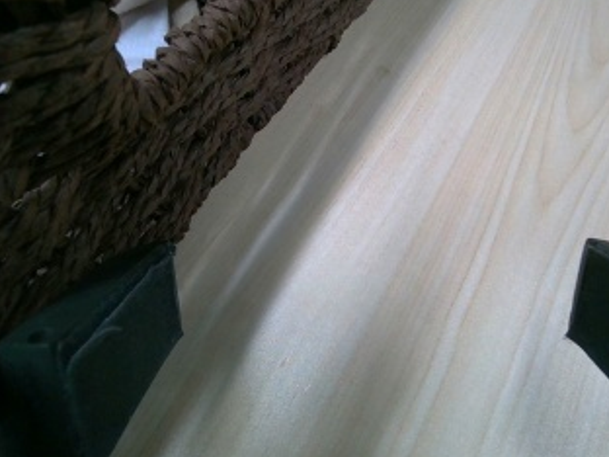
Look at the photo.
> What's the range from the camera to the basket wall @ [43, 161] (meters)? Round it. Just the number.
0.07
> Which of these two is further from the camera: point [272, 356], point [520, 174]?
point [520, 174]
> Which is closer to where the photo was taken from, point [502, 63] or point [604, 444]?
point [604, 444]
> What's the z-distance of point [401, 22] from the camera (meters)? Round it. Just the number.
0.18
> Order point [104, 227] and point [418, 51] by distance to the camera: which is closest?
point [104, 227]
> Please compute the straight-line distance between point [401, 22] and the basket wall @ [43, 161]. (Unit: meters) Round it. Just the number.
0.16
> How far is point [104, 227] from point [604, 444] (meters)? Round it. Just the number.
0.15
